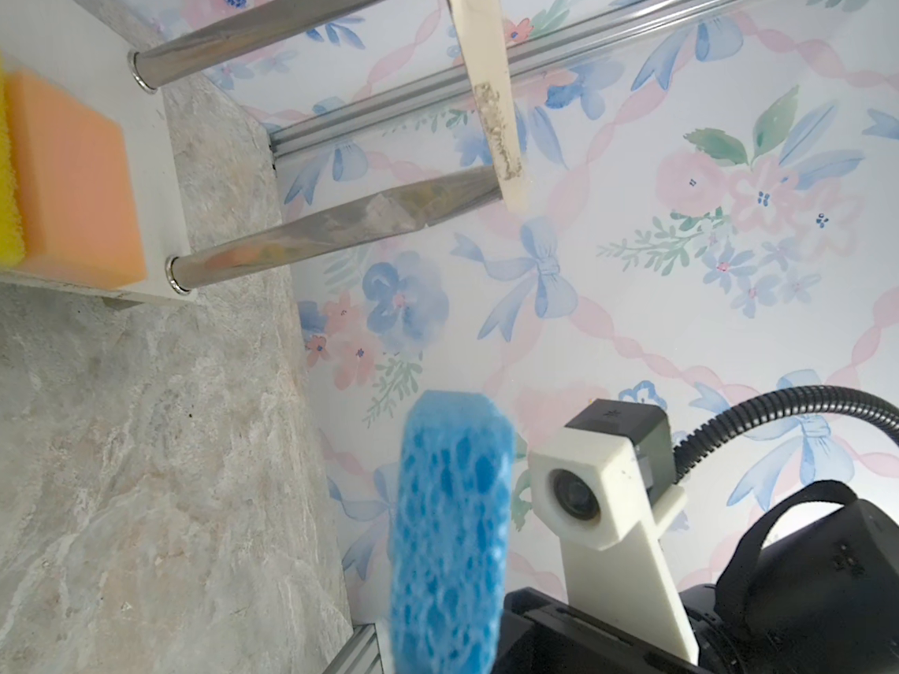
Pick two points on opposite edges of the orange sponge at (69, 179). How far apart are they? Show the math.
Real size ≈ 6.9 cm
Edge pixels: (18, 182), (129, 176)
Size in the image = sqrt((129 - 18)^2 + (182 - 176)^2) = 111 px
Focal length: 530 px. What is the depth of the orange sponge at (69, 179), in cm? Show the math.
Distance = focal length * real size / size in the image = 530 * 6.9 / 111 = 32.9 cm
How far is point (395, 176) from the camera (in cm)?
83.9
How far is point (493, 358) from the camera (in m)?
0.790
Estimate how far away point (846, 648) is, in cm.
20.2
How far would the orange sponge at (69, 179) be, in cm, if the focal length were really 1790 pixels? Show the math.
Distance = focal length * real size / size in the image = 1790 * 6.9 / 111 = 111.3 cm
